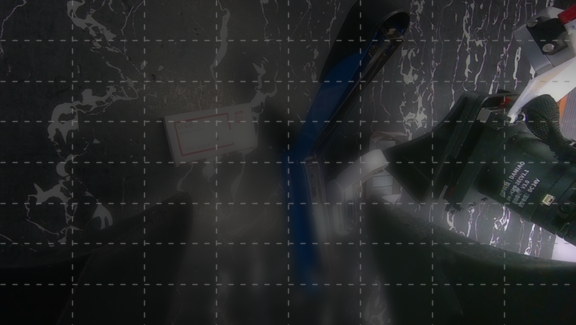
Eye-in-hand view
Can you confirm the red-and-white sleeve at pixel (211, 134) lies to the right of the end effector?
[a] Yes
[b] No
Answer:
b
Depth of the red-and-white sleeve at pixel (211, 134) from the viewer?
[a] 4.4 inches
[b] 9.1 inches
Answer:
b
